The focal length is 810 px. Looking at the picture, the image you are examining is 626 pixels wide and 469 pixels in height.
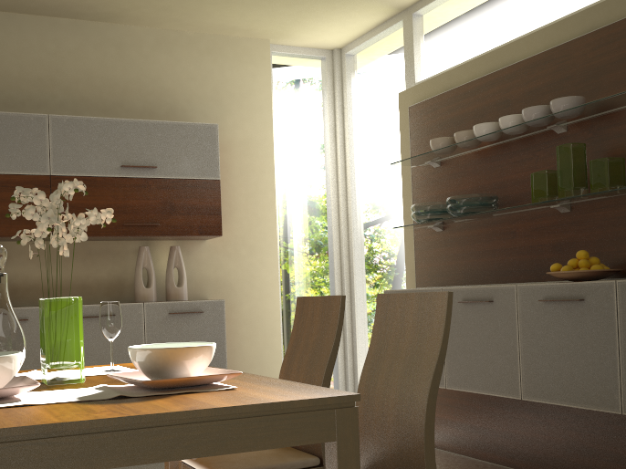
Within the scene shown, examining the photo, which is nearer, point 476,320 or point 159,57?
point 476,320

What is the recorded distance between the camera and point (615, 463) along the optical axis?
391cm

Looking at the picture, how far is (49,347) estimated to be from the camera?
7.43 ft

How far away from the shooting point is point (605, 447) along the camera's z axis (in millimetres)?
3970

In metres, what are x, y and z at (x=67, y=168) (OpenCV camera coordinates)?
(-1.58, -0.43, 5.17)

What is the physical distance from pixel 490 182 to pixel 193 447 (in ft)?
11.2

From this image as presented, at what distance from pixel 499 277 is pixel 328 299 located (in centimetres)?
207

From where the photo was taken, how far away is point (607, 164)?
3739 mm

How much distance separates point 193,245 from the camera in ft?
19.2

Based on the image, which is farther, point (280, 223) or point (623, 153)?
point (280, 223)

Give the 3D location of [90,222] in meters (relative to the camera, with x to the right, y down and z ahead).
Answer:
(-0.65, -0.04, 2.36)

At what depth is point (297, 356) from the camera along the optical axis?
296 cm

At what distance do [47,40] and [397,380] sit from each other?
4159mm

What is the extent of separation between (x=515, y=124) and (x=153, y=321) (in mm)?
2615

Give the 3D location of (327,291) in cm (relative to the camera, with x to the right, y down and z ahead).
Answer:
(11, 46, 646)

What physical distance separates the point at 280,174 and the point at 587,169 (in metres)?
2.78

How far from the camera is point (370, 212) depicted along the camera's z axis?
6.26 metres

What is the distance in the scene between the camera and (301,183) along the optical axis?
6440mm

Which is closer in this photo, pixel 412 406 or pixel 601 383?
pixel 412 406

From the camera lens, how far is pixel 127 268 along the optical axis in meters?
5.63

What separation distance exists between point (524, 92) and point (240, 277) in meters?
2.50

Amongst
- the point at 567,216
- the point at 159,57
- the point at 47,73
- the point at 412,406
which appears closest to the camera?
the point at 412,406

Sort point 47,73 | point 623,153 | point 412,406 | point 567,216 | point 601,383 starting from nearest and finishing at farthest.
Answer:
point 412,406
point 601,383
point 623,153
point 567,216
point 47,73
